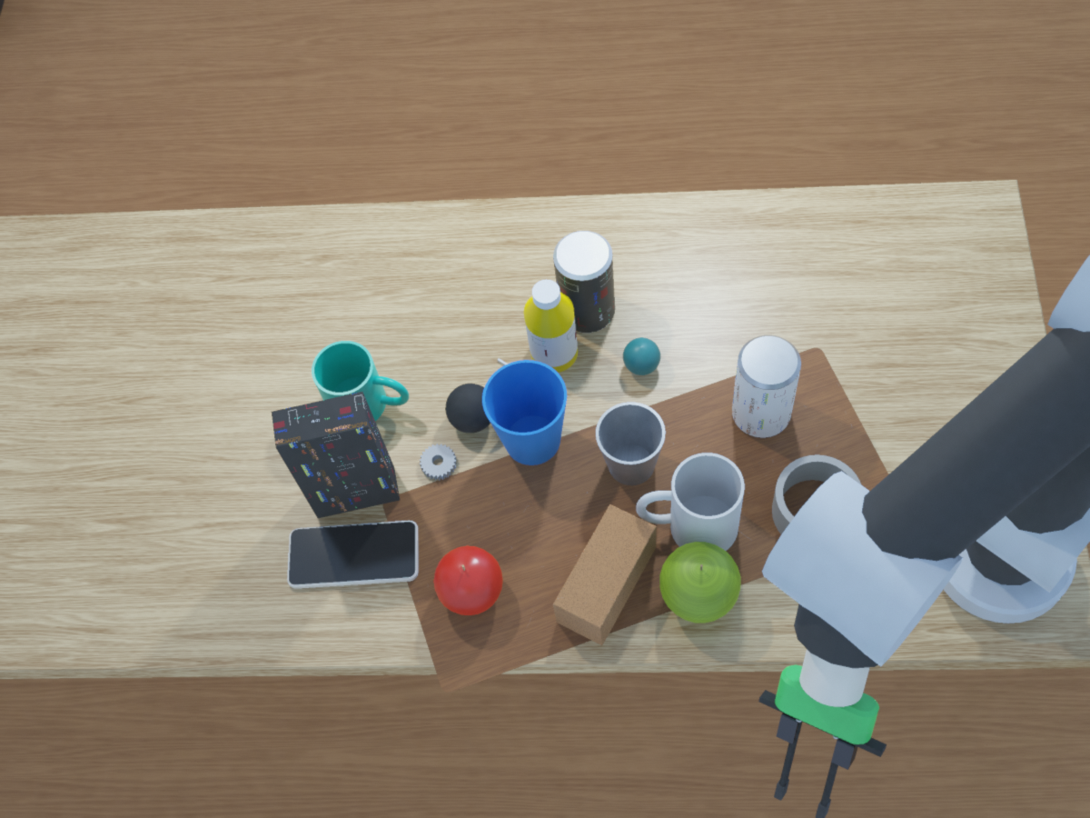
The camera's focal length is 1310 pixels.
How long would a straight line from the ball at pixel (641,356) to the can at pixel (587,278) be?
Answer: Around 0.4 ft.
Camera distance of the bottle at pixel (550,326)?
Answer: Around 4.7 ft.
What's the distance between the spot at pixel (308,442) and the bottle at pixel (550,326)?
Answer: Around 1.0 ft.
